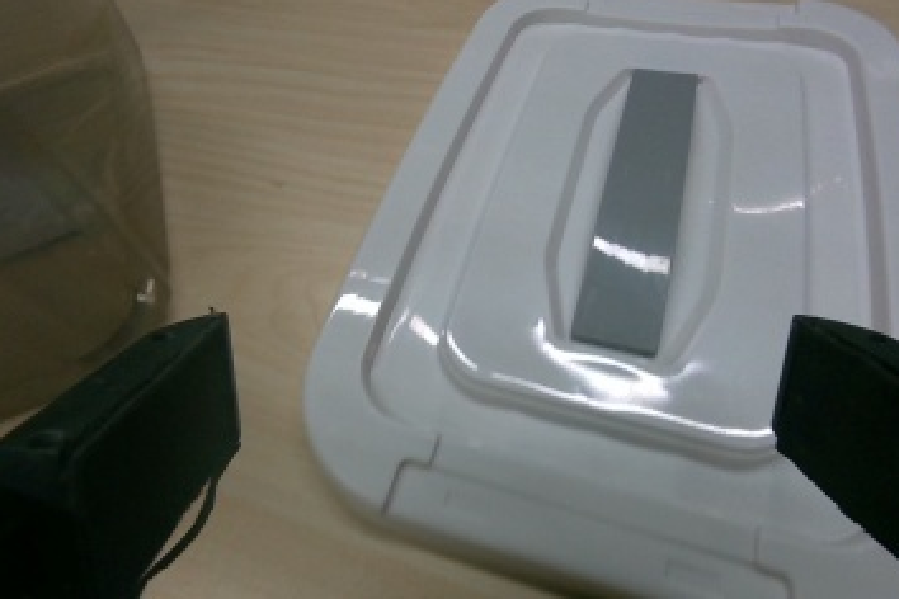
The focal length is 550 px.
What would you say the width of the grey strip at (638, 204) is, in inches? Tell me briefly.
The grey strip at (638, 204): about 1.0 inches.

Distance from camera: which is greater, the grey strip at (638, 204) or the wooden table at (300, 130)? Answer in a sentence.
It would be the wooden table.

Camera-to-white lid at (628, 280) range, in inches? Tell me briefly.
Around 6.7 inches.

